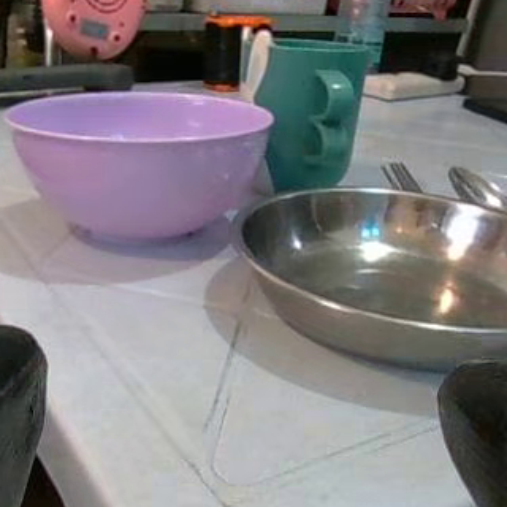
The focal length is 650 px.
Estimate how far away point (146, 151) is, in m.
0.288
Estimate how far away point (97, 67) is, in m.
0.709
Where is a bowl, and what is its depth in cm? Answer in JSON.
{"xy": [141, 152], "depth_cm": 28.9}
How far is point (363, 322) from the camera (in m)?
0.233
